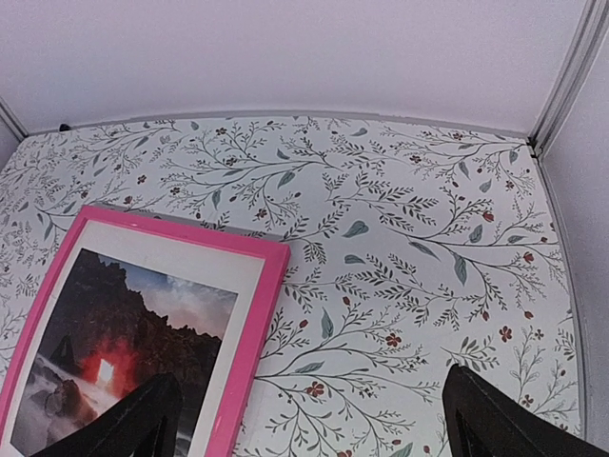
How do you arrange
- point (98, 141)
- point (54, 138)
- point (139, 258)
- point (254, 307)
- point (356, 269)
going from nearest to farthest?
1. point (254, 307)
2. point (356, 269)
3. point (139, 258)
4. point (98, 141)
5. point (54, 138)

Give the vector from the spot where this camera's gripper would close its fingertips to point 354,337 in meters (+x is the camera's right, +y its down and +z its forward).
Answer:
(0.047, 0.058, 0.216)

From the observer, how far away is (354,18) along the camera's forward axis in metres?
0.37

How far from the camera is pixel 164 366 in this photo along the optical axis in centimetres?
29.6

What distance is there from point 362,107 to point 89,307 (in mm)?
483

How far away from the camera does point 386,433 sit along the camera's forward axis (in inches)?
10.03

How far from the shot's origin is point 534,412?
0.24 metres

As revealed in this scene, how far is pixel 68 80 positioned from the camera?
0.49 meters

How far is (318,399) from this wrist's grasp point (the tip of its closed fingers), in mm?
217

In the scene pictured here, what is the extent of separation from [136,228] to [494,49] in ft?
1.82

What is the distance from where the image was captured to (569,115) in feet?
1.22

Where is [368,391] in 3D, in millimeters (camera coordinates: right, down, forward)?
(59, 157, 278)

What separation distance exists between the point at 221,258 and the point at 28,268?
351 mm

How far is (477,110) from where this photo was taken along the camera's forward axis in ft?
1.48

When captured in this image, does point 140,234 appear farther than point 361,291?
Yes

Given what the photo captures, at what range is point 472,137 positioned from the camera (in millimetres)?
444

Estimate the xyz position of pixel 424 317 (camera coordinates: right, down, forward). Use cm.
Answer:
(12.3, 9.4, 31.2)

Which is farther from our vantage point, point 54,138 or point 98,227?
point 54,138

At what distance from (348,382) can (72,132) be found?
0.71m

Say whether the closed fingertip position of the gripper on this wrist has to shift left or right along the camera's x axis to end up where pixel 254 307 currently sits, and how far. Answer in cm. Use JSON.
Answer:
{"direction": "left", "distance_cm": 5.3}

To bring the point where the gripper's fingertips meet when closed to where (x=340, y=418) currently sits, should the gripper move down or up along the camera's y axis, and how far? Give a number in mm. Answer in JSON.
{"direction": "down", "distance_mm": 127}

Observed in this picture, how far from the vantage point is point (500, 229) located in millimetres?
357

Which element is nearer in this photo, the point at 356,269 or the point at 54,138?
the point at 356,269

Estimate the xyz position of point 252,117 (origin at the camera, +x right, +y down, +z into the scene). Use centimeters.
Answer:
(-8.7, -17.7, 50.1)

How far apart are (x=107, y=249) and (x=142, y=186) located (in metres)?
0.11

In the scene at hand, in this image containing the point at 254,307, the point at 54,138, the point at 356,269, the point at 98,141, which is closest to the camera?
the point at 254,307

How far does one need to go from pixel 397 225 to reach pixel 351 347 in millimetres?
153
